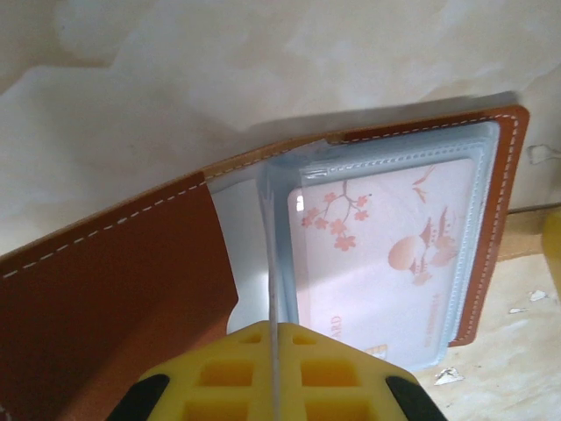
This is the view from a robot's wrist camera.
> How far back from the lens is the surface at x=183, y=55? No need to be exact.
The range from the camera to the surface at x=183, y=55 is 84 mm.
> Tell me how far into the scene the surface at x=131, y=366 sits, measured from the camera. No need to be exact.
Along the camera's viewing axis, the surface at x=131, y=366 is 85 mm out.
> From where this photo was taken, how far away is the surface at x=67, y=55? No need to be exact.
Looking through the camera, the surface at x=67, y=55 is about 80 mm away.
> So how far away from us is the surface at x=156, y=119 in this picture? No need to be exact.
The surface at x=156, y=119 has a depth from the camera of 90 mm.
